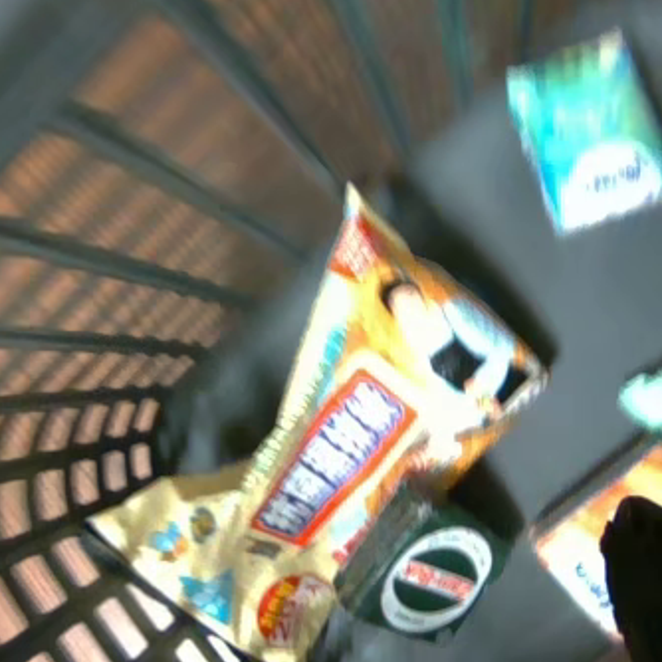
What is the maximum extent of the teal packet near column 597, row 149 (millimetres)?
roughly 82 millimetres
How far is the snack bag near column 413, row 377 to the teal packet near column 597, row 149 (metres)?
roughly 0.131 metres
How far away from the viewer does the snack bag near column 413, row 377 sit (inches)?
roughly 11.2 inches
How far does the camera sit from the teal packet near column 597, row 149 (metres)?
roughly 0.286 metres
